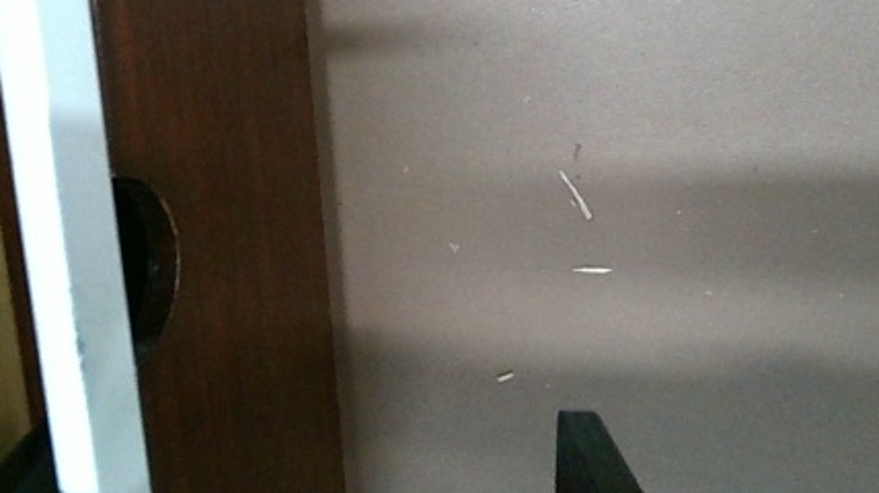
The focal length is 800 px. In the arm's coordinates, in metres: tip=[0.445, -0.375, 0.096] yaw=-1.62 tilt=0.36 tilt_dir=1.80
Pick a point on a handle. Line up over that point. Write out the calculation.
Handle: at (50, 183)
Where the gripper would land: (449, 263)
Offset right in the image ≈ -0.017 m
Offset up in the image ≈ 0.064 m
Image right, in the arm's axes = (cos(yaw), sin(yaw)) = (cos(-1.62), sin(-1.62)) = (-0.049, -0.999)
Image up, in the arm's axes = (-sin(yaw), cos(yaw)) = (0.999, -0.049)
Move = offset right * image right + offset up * image up = -0.017 * (-0.049, -0.999) + 0.064 * (0.999, -0.049) = (0.065, 0.014) m
New position = tip + move = (0.445, -0.375) + (0.065, 0.014) = (0.510, -0.361) m
Distance to move = sqrt(0.065^2 + 0.014^2) = 0.066 m
Lined up before the move (within 0.02 m)? 0.066 >= 0.02, so no
